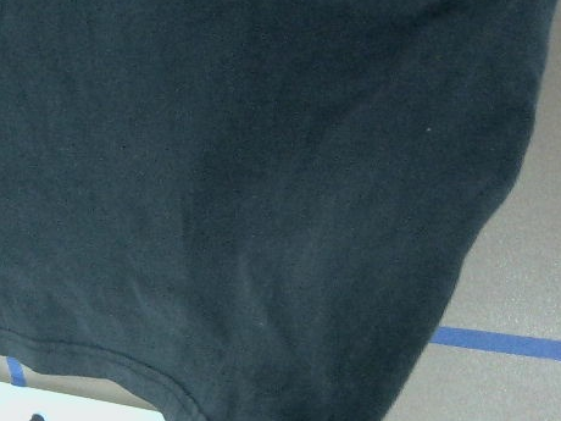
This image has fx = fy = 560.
the spot at (304, 93) camera depth: 24.0 centimeters
the spot at (559, 243)–the spot at (14, 194) distance: 26.3 centimeters
the spot at (115, 15) camera distance: 24.3 centimeters
range to the spot at (281, 53): 23.5 centimeters
direct distance the spot at (472, 71)–the spot at (281, 53): 7.5 centimeters
